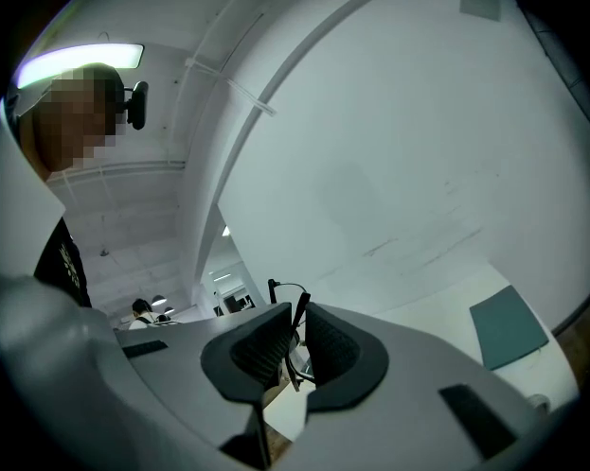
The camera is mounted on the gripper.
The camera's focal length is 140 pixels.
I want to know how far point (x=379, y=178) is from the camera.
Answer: 48 cm.
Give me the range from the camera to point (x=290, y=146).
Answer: 70 cm.
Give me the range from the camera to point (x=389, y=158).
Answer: 44 cm.
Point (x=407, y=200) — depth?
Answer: 44 cm.
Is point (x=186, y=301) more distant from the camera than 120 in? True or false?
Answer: True.
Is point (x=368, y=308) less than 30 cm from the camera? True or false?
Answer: False.
